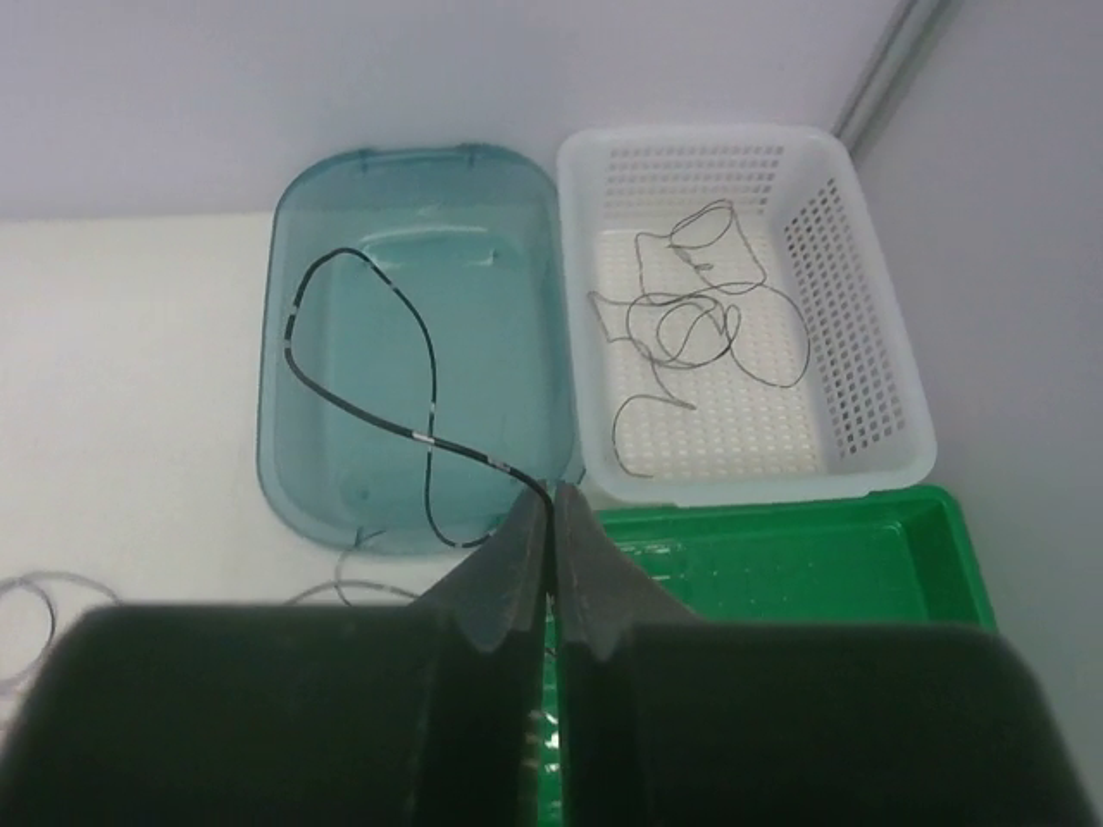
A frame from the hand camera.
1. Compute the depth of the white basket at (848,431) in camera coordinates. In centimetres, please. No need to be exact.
I'd say 58 cm.
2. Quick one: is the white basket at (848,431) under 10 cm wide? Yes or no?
No
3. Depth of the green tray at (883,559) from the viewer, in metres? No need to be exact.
The depth is 0.57 m.
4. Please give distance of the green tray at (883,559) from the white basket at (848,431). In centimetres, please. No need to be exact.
The distance is about 11 cm.
